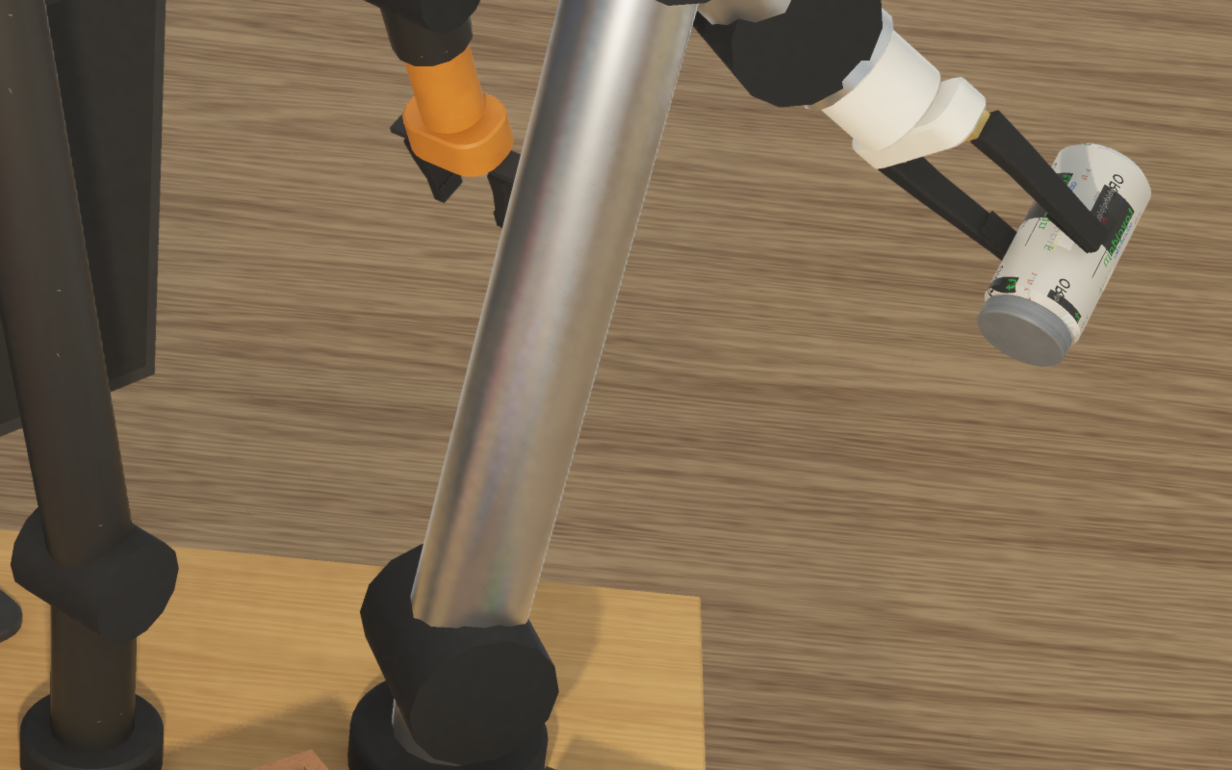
Euclidean the jar at 1054,268–the spot at pixel 89,696 ... 0.69 metres
nearer the camera, the spot at pixel 613,345 or the jar at 1054,268 ... the jar at 1054,268
larger camera distance the spot at pixel 958,46 or the spot at pixel 57,711 ... the spot at pixel 958,46
camera depth of the spot at pixel 89,696 ... 1.83 metres
sensor-to-spot at pixel 400,709 distance ... 1.85 metres
nearer of the spot at pixel 1153,216 and the spot at pixel 153,206 ... the spot at pixel 153,206
